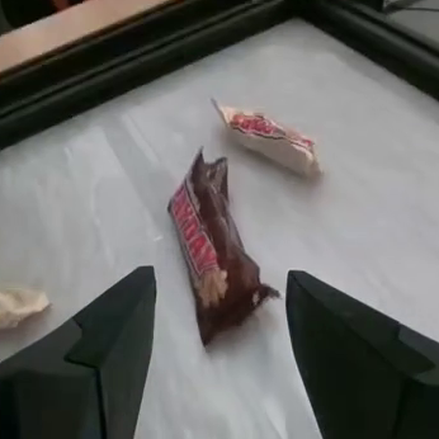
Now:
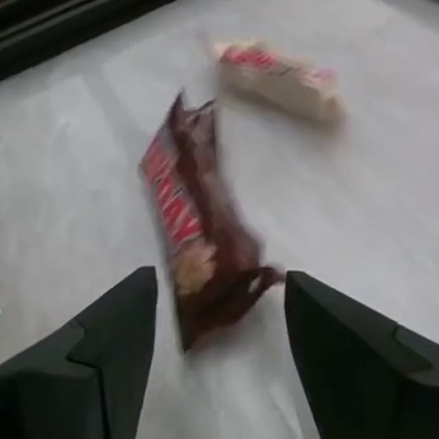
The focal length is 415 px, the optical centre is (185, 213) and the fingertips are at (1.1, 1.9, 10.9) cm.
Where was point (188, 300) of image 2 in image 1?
[208, 309]
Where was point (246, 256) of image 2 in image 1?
[250, 277]
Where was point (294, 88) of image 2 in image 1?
[287, 150]
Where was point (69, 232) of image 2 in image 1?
[114, 258]
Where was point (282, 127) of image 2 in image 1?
[277, 179]
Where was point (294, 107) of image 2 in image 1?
[286, 164]
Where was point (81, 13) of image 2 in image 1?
[113, 74]
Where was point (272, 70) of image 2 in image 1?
[269, 135]
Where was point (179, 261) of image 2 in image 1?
[202, 281]
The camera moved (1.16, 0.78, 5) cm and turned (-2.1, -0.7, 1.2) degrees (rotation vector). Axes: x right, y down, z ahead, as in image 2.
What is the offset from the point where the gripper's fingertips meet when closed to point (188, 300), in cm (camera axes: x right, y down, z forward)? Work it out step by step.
Match in image 1: (208, 309)
Lens distortion: small
Corrected for the turn = (208, 309) rotated by (2.1, 0.7, -1.2) degrees = (215, 293)
Disparity in x = 215 - 188 = 27 px
Pixels from centre = 215 - 185 = 30 px
Depth = (focal length × move right - pixels from centre × move ahead) / disparity = (415 × 1.16 - 30 × 5) / 27 = (481.4 - 150) / 27 = 331.4 / 27 = 12.3 cm
Right of the camera = (x - centre x) × depth / focal length = (188 - 185) × 12.3 / 415 = 0.1 cm
Down from the camera = (y - centre y) × depth / focal length = (300 - 213) × 12.3 / 415 = 2.6 cm
From the fingertips = (right, down, depth) - fingertips = (0.1, 2.6, 12.3) - (1.1, 1.9, 10.9) = (-1.0, 0.7, 1.4) cm
Between the fingers? maybe
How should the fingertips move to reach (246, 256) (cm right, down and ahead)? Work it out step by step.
Match in image 1: (250, 277)
Lens distortion: small
Corrected for the turn = (250, 277) rotated by (2.1, 0.7, -1.2) degrees = (256, 260)
Disparity in x = 256 - 246 = 10 px
Pixels from centre = 256 - 185 = 71 px
Depth = (focal length × move right - pixels from centre × move ahead) / disparity = (415 × 1.16 - 71 × 5) / 10 = (481.4 - 355) / 10 = 126.4 / 10 = 12.6 cm
Right of the camera = (x - centre x) × depth / focal length = (246 - 185) × 12.6 / 415 = 1.9 cm
Down from the camera = (y - centre y) × depth / focal length = (256 - 213) × 12.6 / 415 = 1.3 cm
From the fingertips = (right, down, depth) - fingertips = (1.9, 1.3, 12.6) - (1.1, 1.9, 10.9) = (0.8, -0.6, 1.7) cm
Between the fingers? no
